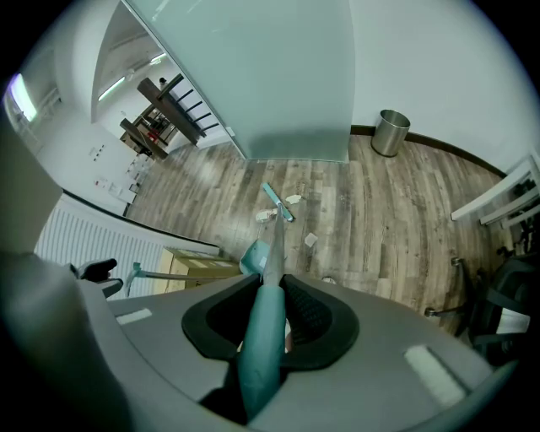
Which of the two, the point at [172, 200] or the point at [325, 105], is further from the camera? It would be the point at [172, 200].
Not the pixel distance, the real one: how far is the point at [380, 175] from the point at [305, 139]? Roughly 0.600 meters in a straight line.
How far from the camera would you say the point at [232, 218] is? That's 0.995 meters.
